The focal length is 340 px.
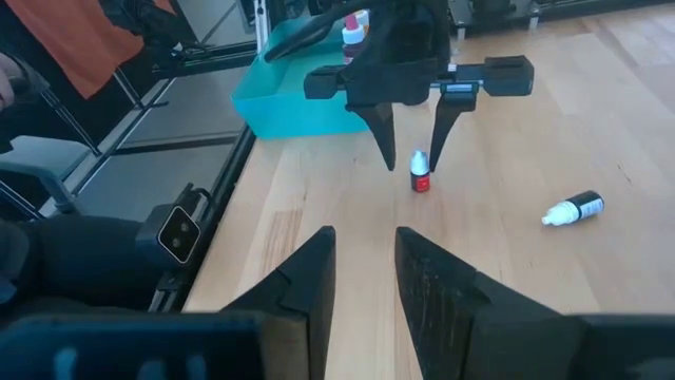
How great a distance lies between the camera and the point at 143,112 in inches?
100.32

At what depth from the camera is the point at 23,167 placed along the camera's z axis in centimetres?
68.6

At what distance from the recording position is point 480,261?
0.276 m

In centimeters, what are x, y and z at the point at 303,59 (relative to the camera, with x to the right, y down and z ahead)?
(-5.7, -22.7, 60.6)

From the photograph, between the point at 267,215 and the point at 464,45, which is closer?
the point at 267,215

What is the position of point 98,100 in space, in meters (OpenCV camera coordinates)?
(-1.564, -0.570, 2.230)

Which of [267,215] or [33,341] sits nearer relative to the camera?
[33,341]

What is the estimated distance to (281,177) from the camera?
40.2 cm

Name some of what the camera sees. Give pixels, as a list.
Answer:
- tray (301,106)

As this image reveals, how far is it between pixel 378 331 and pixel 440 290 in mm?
202

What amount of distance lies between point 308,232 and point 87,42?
2520 millimetres

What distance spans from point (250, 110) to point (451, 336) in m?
0.401

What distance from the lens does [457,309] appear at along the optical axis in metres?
0.064

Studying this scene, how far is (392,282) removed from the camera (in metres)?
0.279

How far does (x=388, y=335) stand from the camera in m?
0.250

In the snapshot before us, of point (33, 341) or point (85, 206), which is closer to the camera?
point (33, 341)

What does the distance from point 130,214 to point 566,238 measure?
186.5cm

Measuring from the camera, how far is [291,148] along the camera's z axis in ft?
1.442
